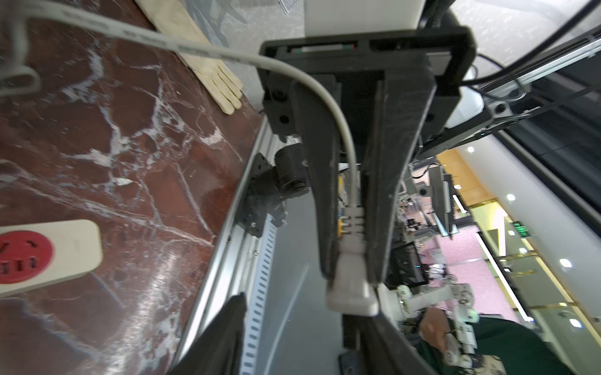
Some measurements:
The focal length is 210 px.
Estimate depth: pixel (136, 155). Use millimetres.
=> ~287 mm
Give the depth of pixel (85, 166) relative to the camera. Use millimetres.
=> ~235 mm
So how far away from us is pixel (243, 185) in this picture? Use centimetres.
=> ~44.8 cm
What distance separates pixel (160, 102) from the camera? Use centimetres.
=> ~34.7 cm
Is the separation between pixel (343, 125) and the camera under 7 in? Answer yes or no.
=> yes
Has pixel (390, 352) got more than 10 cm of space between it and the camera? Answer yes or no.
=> no
